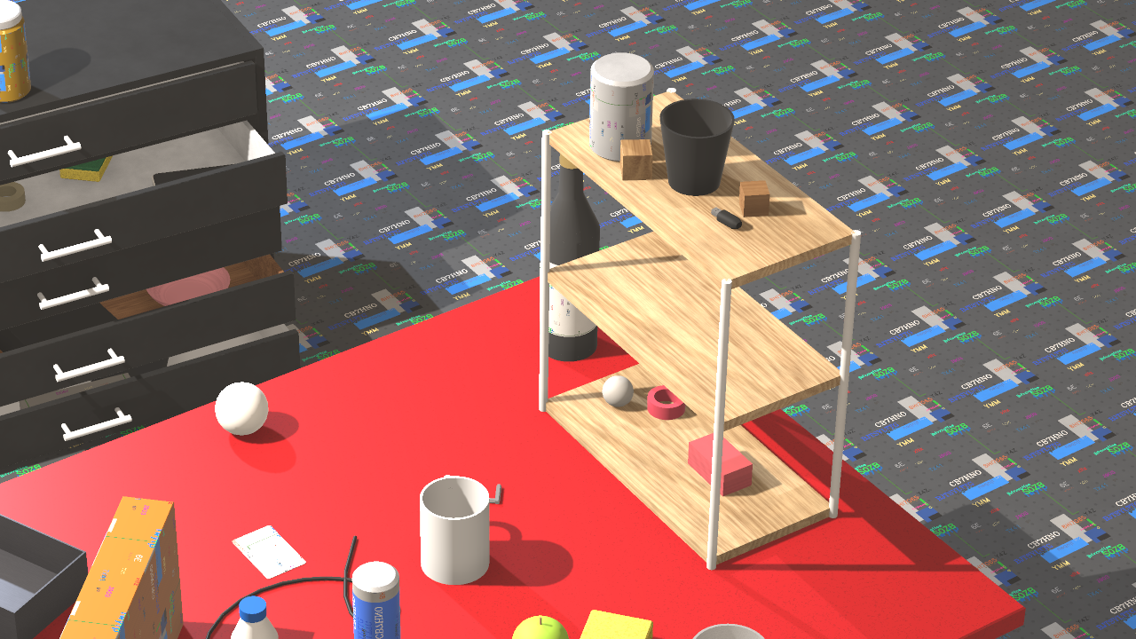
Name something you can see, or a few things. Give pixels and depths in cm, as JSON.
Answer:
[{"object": "cup", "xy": [696, 144], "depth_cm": 355.9}, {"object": "can", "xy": [619, 102], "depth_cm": 362.1}]

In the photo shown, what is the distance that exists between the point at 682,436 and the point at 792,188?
1.382 ft

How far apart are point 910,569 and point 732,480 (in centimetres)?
24.5

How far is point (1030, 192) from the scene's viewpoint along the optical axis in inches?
216.76

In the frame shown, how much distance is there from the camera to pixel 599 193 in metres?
5.481

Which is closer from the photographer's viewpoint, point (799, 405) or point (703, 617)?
point (703, 617)

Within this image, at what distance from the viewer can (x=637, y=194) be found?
3615 mm

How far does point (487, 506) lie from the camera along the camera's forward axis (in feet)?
11.979

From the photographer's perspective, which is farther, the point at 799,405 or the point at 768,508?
the point at 799,405

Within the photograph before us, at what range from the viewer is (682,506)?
378.7 centimetres

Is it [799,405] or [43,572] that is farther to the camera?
[799,405]

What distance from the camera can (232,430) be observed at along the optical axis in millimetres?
3886

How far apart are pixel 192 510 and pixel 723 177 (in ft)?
2.523

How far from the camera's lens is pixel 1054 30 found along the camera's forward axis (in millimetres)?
5970

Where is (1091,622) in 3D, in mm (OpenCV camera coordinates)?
(769, 446, 4565)

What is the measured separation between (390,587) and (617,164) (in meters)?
0.579

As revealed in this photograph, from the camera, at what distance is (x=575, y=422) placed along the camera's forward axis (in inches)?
154.40

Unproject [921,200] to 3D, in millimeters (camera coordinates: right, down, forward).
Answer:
(624, -211, 5479)
